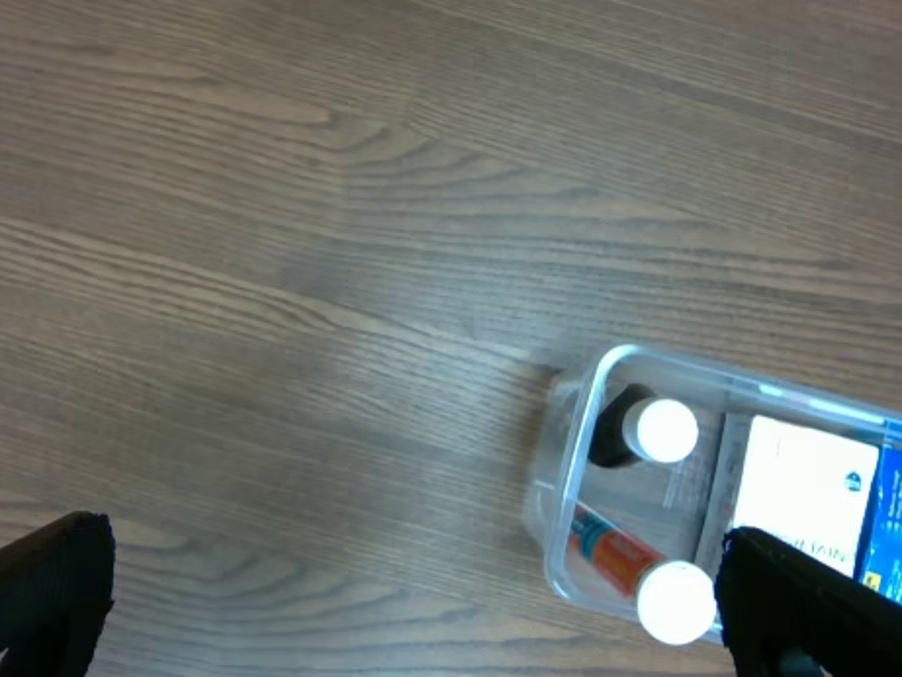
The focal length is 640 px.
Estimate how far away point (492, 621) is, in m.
0.397
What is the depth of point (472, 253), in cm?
41.6
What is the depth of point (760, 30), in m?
0.447
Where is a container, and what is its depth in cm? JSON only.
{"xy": [652, 497], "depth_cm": 41.2}
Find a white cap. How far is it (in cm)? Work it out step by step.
Position in the image: (660, 423)
Endpoints: (623, 430), (697, 430)
Span in pixels = 697 - 623 = 74 px
Physical span ≈ 3.4 cm
Distance from the camera = focal length × physical span / span in pixels = 640 × 3.4 / 74 = 29.4 cm
